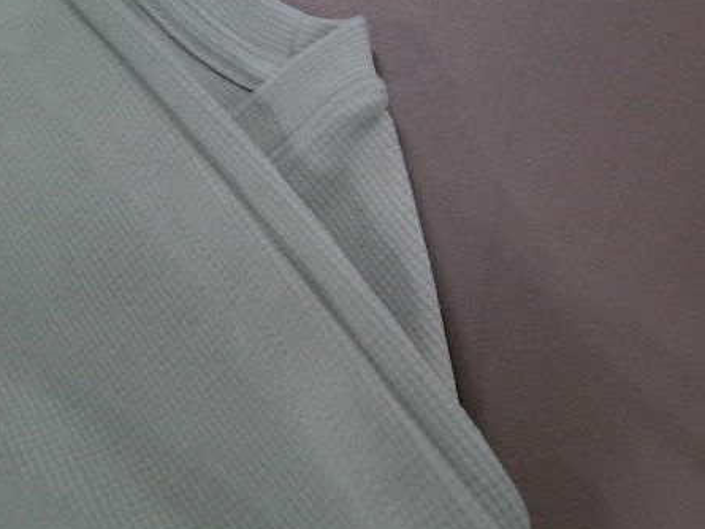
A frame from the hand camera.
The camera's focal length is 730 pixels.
Q1. At what distance from the camera does the point at (655, 86) appear? Give it in centimeters. A rough figure will do.
A1. Looking through the camera, the point at (655, 86) is about 19 cm away.

Q2. What's the camera's distance to the point at (73, 2)? Give it in centimeters. A rough figure will do.
A2. The distance between the lens and the point at (73, 2) is 22 cm.

Q3. From this vantage point, how far off is the point at (517, 296)? Give it in centimeters. A rough figure will do.
A3. The range from the camera to the point at (517, 296) is 19 cm.

Q4. Where along the depth axis is the point at (536, 57), counting from the camera? Give it in centimeters. A rough figure will do.
A4. In this image, the depth of the point at (536, 57) is roughly 20 cm.

